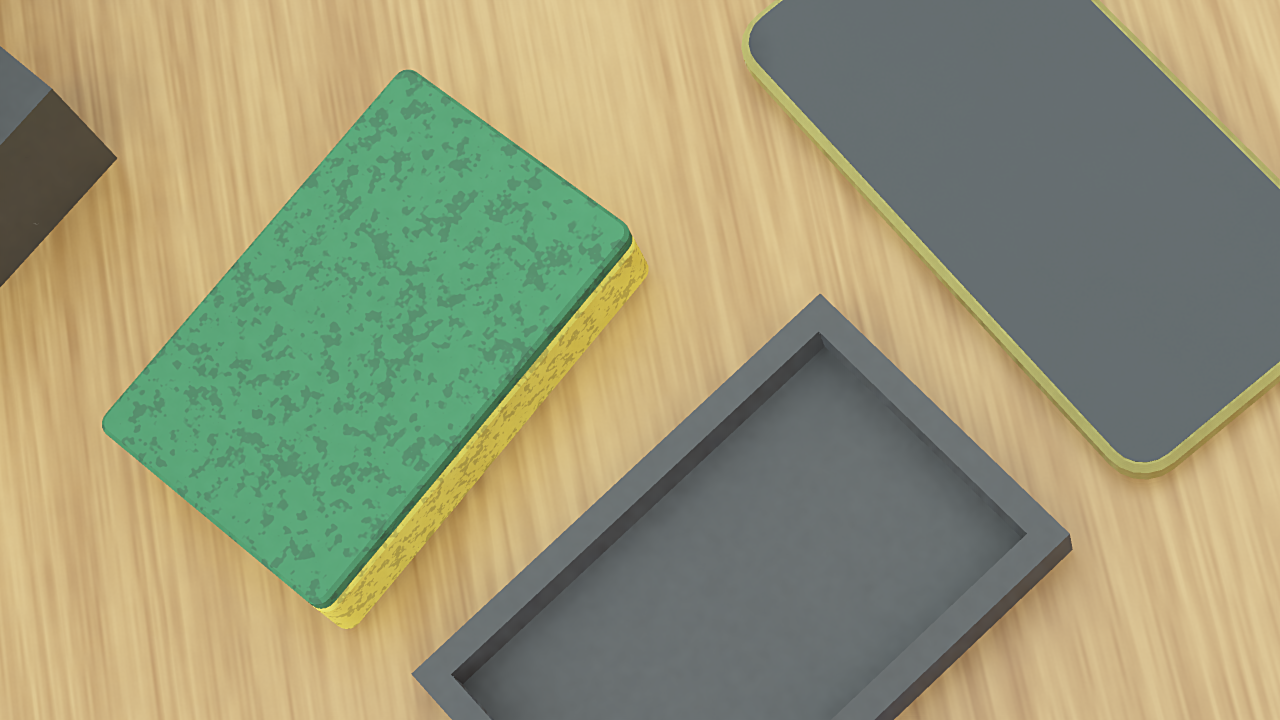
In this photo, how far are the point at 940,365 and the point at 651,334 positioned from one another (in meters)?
0.069

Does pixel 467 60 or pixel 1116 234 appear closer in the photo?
pixel 1116 234

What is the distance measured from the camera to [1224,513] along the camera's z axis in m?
0.615

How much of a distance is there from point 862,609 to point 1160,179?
0.395 ft

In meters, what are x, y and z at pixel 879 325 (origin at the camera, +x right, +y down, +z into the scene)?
(0.056, -0.008, 0.644)

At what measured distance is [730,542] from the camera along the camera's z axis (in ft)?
2.071

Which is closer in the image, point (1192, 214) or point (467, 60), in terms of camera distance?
point (1192, 214)

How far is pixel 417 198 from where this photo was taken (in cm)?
64.8

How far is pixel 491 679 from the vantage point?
63.2 centimetres

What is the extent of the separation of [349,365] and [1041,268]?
0.160 metres

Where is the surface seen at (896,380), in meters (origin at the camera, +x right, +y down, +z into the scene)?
(0.058, 0.005, 0.625)

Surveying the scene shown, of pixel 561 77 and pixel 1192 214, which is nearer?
pixel 1192 214

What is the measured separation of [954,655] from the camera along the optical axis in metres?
0.611

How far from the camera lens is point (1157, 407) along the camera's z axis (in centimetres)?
61.7

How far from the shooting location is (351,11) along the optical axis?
0.698m

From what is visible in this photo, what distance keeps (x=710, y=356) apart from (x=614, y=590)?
2.38 inches

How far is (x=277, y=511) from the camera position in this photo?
0.629m
